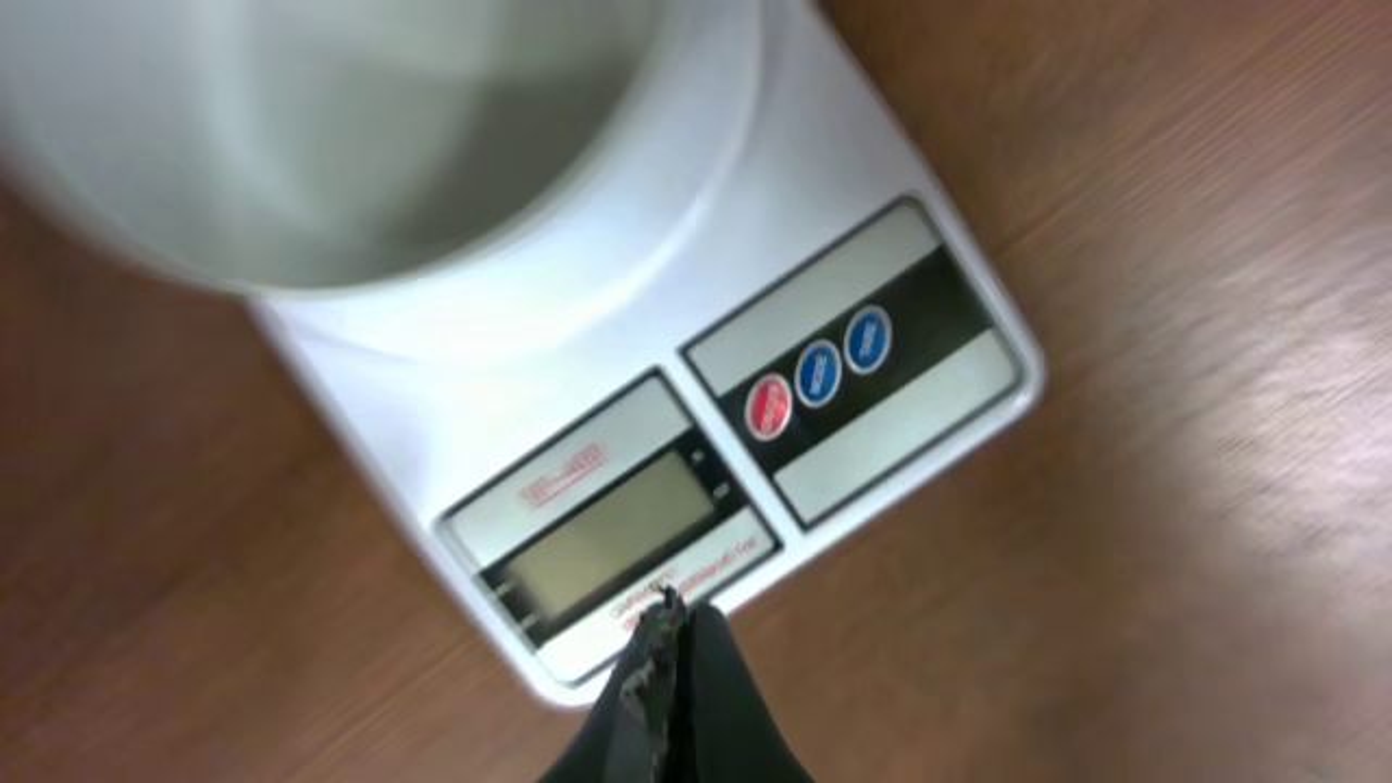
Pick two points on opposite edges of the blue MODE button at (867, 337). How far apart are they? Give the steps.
Real size ~ 1.6 cm
Opposite edges: (867, 307), (867, 373)
Size in the image = 373 - 307 = 66 px
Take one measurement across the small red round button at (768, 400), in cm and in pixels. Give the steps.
Real size ~ 1.6 cm
Opposite edges: (768, 375), (768, 440)
Size in the image = 440 - 375 = 65 px
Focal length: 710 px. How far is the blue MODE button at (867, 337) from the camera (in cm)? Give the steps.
Depth = focal length * real size / size in the image = 710 * 1.6 / 66 = 17.2 cm
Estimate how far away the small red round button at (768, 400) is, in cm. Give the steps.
Depth = focal length * real size / size in the image = 710 * 1.6 / 65 = 17.5 cm
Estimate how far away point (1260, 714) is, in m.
0.19
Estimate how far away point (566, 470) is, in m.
0.17
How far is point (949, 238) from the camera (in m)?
0.17
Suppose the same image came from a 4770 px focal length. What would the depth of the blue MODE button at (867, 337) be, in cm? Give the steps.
Depth = focal length * real size / size in the image = 4770 * 1.6 / 66 = 115.6 cm
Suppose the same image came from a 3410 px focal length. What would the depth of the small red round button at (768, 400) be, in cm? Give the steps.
Depth = focal length * real size / size in the image = 3410 * 1.6 / 65 = 83.9 cm
